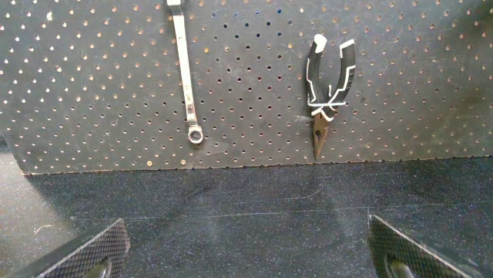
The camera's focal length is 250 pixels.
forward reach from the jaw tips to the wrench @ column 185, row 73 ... 0.238 meters
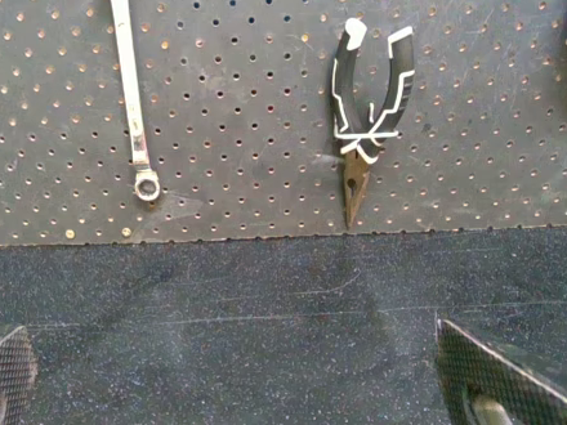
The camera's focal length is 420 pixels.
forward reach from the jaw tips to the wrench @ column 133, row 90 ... 0.238 meters
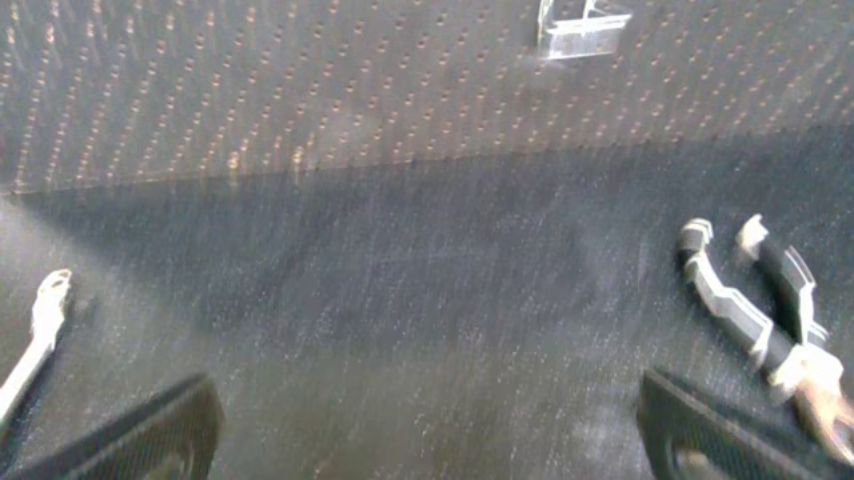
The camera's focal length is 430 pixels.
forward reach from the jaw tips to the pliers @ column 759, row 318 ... 0.125 meters
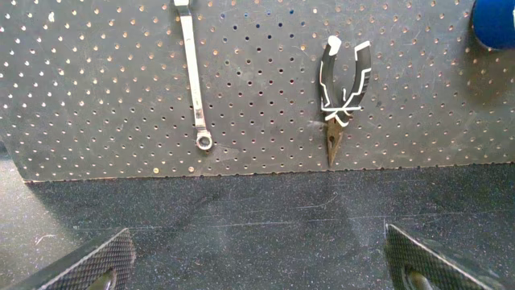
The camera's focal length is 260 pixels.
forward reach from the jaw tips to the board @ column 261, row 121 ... 0.251 meters
